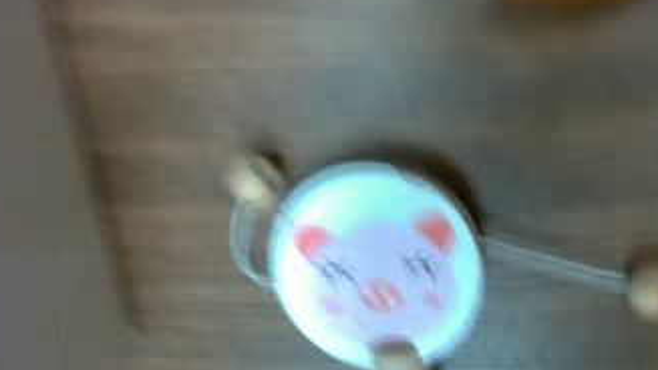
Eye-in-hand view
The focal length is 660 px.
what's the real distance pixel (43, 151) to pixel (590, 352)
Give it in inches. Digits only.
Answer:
5
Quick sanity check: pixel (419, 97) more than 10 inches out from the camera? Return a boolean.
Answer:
false
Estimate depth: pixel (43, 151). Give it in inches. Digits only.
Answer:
6
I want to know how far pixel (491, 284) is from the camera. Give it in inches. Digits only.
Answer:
6
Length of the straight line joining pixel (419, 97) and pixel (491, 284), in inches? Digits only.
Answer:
2
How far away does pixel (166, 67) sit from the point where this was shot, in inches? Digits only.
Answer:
6
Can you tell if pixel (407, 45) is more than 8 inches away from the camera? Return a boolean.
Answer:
false
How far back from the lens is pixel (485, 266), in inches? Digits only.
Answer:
6
